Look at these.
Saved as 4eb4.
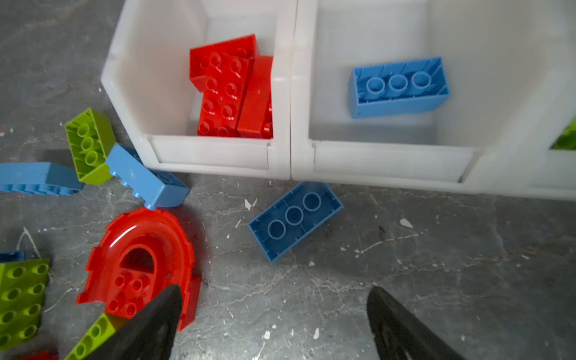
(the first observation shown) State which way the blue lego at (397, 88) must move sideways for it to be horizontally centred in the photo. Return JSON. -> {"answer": "left"}
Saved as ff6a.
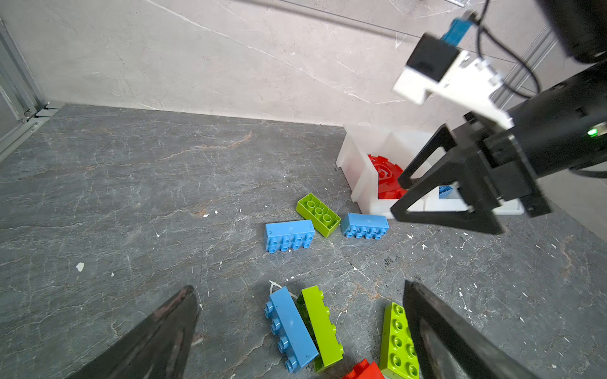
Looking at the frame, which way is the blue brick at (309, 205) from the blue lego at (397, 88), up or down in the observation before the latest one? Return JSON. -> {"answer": "down"}
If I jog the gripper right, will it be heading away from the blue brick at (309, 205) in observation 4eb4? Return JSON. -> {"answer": false}
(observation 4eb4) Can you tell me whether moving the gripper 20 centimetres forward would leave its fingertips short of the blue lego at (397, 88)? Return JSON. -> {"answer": false}
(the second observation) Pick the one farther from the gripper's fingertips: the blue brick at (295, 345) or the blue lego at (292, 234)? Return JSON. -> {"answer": "blue lego"}
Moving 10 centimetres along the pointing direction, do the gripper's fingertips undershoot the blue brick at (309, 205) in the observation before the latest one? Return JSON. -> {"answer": false}
